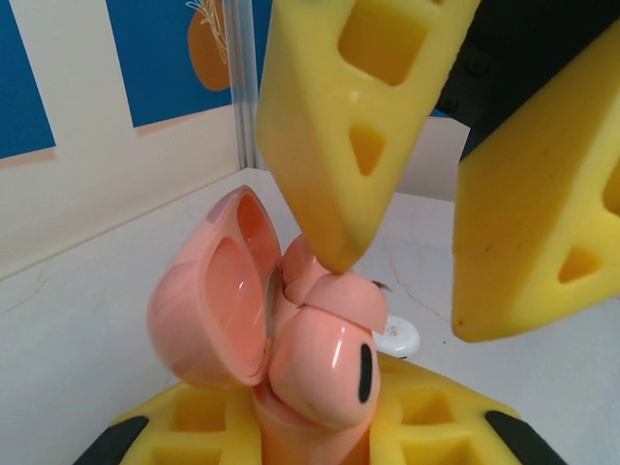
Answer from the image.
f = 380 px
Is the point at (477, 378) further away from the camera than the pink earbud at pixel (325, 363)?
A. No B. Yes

B.

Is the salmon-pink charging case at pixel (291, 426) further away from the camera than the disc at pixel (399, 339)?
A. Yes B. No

B.

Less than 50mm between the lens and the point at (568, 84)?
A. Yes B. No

B.

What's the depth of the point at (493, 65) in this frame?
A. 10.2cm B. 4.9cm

A.

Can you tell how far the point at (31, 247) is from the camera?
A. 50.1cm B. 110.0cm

A.

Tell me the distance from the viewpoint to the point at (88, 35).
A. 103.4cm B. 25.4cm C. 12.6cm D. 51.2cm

D.

